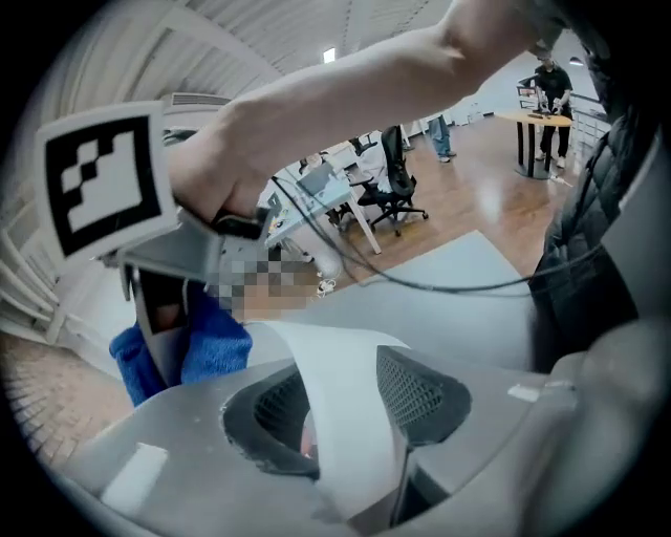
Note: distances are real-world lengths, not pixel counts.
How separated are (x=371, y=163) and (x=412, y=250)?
0.995 metres

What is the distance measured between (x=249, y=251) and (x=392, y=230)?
1.844m

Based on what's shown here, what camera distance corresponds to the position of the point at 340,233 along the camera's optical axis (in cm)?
228.6

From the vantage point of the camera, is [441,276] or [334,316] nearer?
[441,276]

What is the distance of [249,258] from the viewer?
11.8 centimetres

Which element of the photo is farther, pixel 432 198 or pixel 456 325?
pixel 432 198

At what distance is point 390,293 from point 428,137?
15.071ft

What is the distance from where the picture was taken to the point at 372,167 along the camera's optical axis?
4.781 ft

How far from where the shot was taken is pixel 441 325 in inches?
13.49

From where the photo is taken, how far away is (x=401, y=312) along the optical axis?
1.389 ft

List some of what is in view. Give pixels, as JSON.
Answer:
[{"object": "lamp", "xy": [341, 389]}]

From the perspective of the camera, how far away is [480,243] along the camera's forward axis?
39.7 cm

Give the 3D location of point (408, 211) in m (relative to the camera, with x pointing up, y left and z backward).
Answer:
(0.671, -0.772, -1.652)

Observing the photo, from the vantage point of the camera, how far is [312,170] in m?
1.279

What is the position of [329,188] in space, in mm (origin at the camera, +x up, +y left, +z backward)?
(732, 91, -1312)

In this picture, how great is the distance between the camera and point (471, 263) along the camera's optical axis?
1.261ft

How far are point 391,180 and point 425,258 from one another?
111.9cm

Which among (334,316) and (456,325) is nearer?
(456,325)
